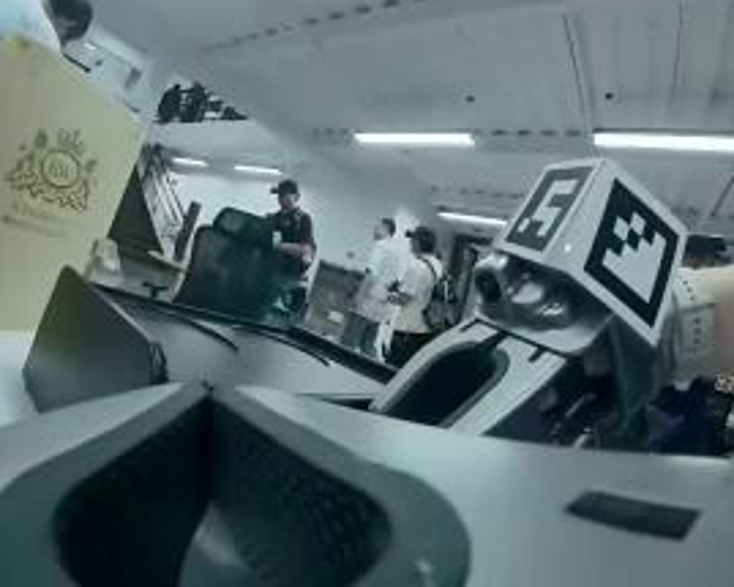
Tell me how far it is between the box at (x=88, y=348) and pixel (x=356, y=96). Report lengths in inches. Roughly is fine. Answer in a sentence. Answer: The direct distance between the box at (x=88, y=348) and pixel (x=356, y=96) works out to 172 in.
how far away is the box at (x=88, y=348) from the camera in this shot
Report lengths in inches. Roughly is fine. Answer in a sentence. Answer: The box at (x=88, y=348) is at a depth of 7 in.
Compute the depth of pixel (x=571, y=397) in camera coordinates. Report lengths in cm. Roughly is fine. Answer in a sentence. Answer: From the lens, pixel (x=571, y=397) is about 21 cm away.
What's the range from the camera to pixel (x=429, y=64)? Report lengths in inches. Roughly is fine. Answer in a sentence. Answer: From the viewpoint of this photo, pixel (x=429, y=64) is 127 in away.
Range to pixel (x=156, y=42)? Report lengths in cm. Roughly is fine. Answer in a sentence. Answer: Pixel (x=156, y=42) sits 313 cm from the camera.
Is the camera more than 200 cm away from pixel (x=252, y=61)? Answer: yep
